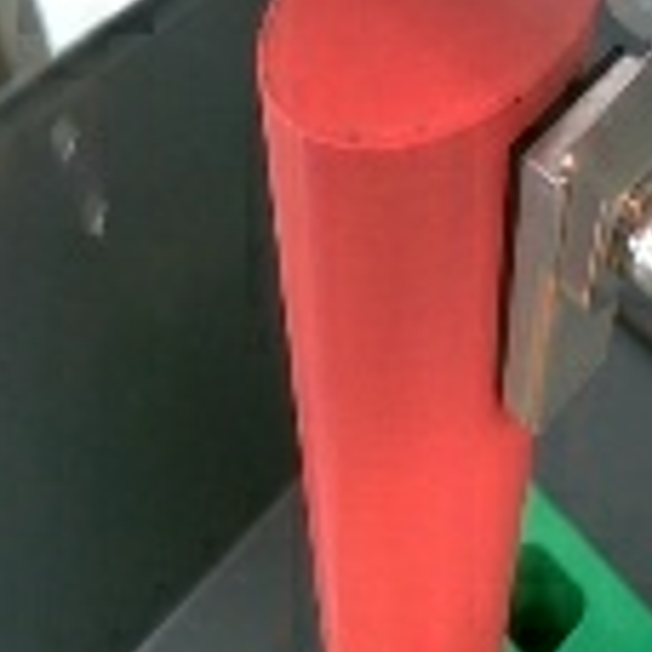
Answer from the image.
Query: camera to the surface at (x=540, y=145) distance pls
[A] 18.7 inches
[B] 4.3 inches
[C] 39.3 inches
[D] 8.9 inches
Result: [B] 4.3 inches
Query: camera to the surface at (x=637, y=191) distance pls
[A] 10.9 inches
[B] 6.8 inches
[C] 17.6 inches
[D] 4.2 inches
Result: [D] 4.2 inches
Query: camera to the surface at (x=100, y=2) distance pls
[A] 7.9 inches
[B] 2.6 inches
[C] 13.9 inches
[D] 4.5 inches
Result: [C] 13.9 inches
